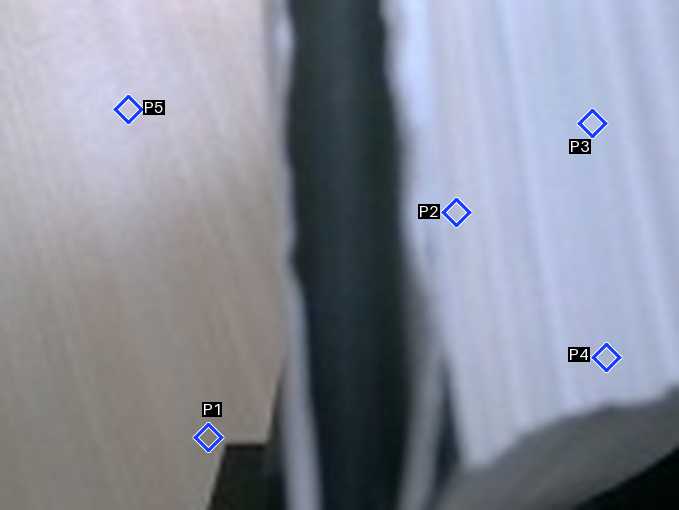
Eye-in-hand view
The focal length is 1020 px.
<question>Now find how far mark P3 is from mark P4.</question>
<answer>about 0.014 m</answer>
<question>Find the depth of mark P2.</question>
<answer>about 0.060 m</answer>
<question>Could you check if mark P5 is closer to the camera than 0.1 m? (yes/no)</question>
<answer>no</answer>
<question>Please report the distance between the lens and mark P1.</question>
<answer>about 0.225 m</answer>
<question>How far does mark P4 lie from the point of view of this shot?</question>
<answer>about 0.057 m</answer>
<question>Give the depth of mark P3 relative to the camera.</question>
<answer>about 0.062 m</answer>
